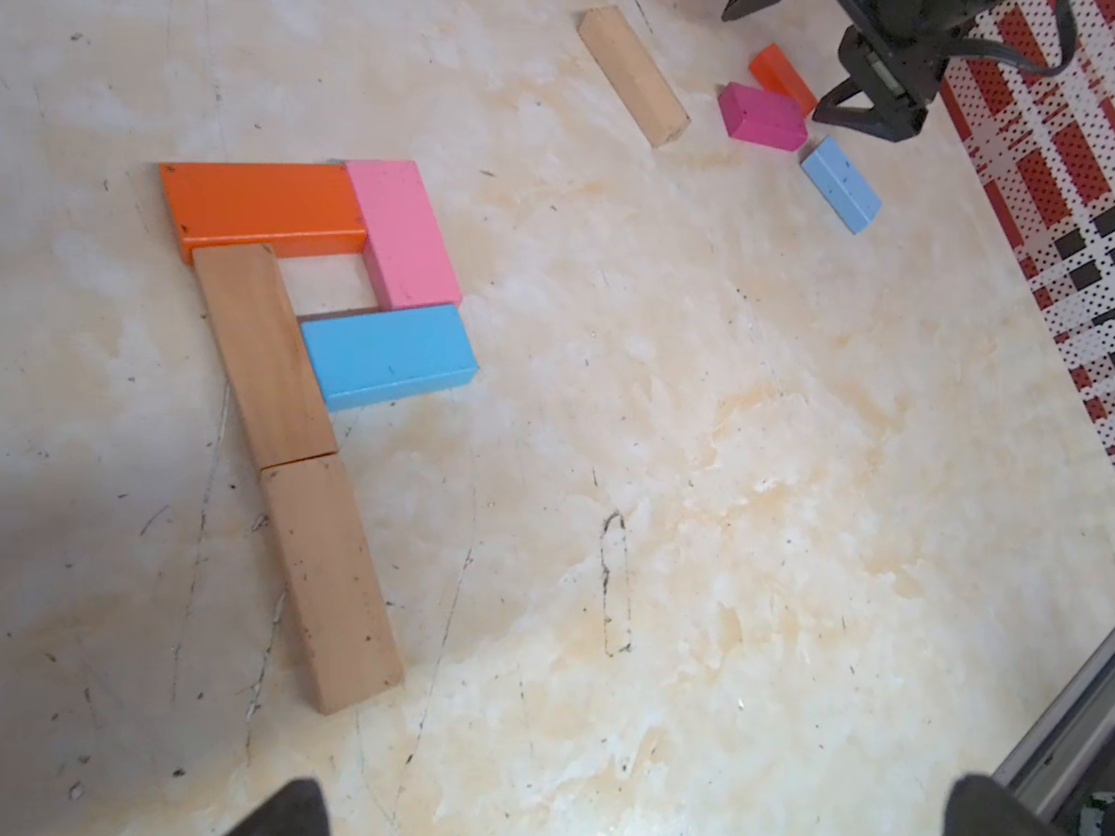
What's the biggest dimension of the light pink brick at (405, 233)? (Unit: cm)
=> 6.1
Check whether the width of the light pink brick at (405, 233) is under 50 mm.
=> Yes
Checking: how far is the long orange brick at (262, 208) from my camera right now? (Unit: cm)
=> 22.6
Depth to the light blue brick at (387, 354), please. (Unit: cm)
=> 23.4
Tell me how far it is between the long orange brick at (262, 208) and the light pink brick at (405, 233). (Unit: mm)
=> 49
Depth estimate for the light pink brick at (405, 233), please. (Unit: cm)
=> 25.2
